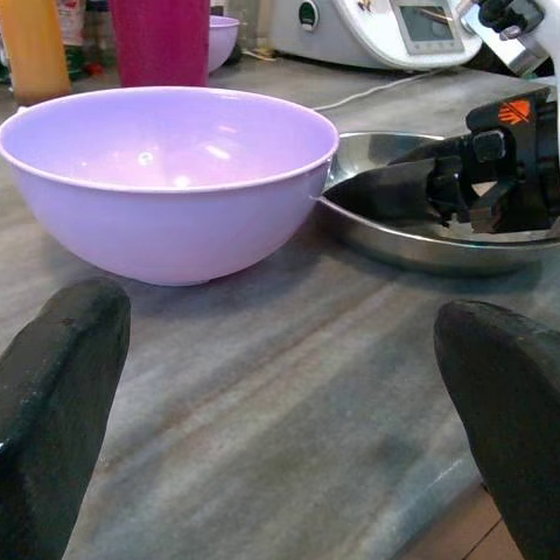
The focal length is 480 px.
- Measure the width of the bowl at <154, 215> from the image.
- 4.5 in.
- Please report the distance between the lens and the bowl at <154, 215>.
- 6.1 in.
